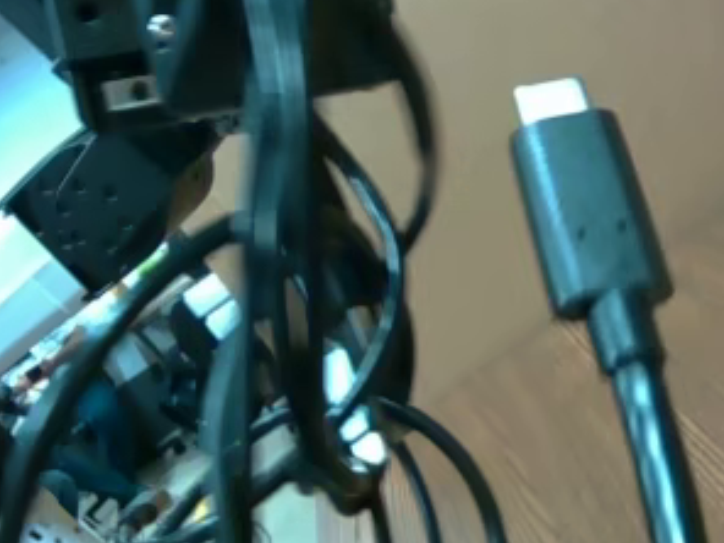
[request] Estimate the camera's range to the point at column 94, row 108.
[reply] 24.5 cm
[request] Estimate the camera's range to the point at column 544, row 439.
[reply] 84.6 cm
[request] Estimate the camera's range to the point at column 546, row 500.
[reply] 75.6 cm
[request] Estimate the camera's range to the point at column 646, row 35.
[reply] 97.9 cm
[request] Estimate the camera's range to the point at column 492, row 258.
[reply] 103.3 cm
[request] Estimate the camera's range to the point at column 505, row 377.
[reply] 100.6 cm
